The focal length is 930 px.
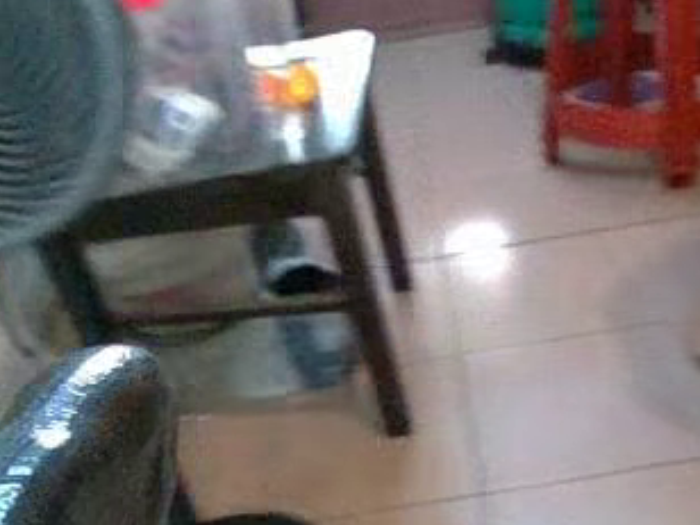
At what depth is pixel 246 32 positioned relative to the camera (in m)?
0.926

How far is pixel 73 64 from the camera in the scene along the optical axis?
0.571 m

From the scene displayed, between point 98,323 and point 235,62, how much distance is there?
0.371 m

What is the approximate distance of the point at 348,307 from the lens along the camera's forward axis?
107.6cm

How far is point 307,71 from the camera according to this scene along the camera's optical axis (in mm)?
1117

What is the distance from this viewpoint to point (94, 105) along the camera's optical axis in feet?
1.893

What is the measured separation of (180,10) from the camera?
0.881 meters

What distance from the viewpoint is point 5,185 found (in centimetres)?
59.3

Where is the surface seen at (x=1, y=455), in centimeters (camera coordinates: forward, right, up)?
(7.4, -2.8, -1.6)

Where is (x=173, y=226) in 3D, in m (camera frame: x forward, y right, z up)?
(1.018, -0.189, 0.038)

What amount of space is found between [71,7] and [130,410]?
51.6cm

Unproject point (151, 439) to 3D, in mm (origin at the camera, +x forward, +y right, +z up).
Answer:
(93, -20, -18)

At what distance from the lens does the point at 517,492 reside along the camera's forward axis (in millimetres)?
1099

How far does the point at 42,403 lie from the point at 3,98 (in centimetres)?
54.1

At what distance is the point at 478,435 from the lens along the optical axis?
119.2 cm
